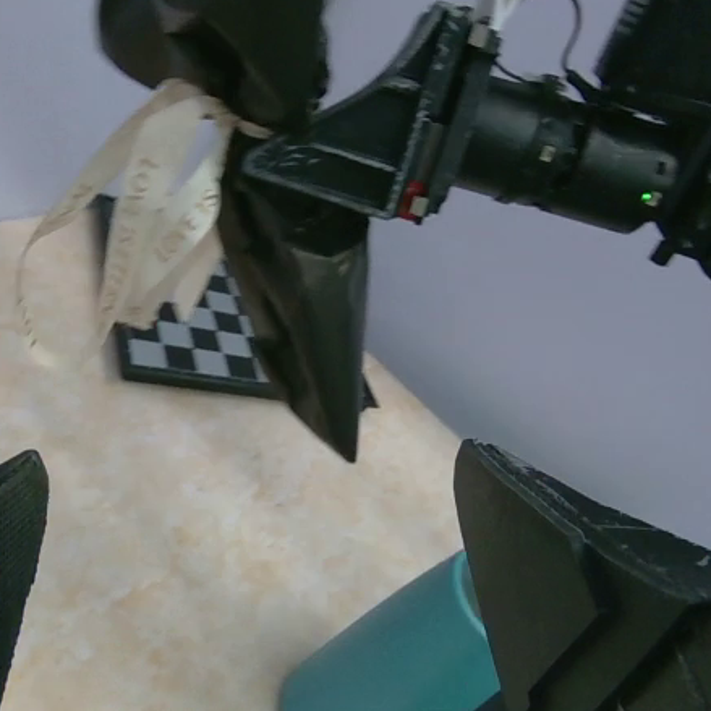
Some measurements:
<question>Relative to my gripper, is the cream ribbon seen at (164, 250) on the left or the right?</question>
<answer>For the cream ribbon seen at (164, 250), it's left.</answer>
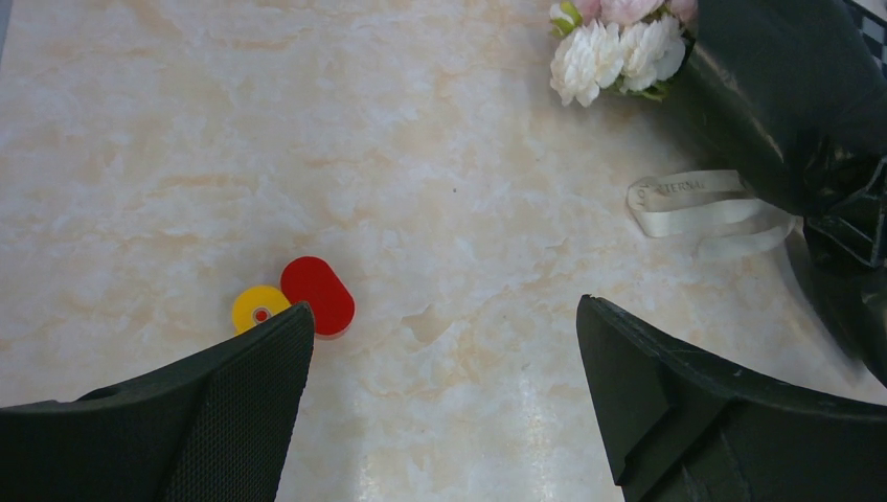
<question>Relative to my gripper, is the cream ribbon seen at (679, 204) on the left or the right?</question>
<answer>For the cream ribbon seen at (679, 204), it's right.</answer>
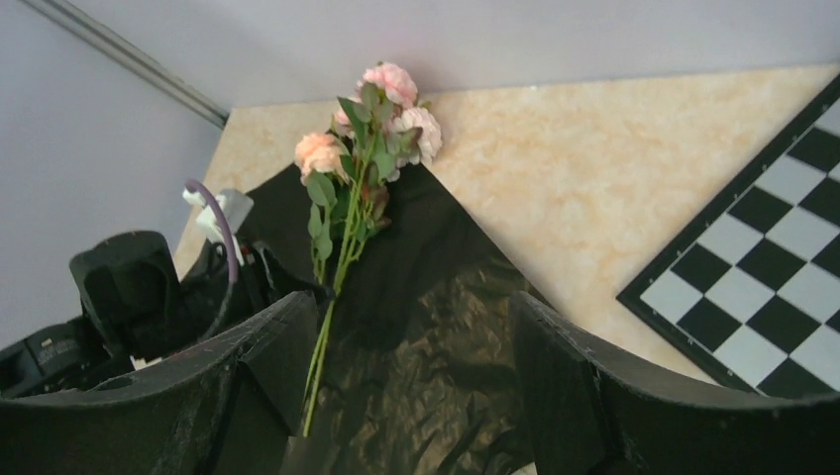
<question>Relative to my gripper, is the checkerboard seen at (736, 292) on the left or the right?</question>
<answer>For the checkerboard seen at (736, 292), it's right.</answer>
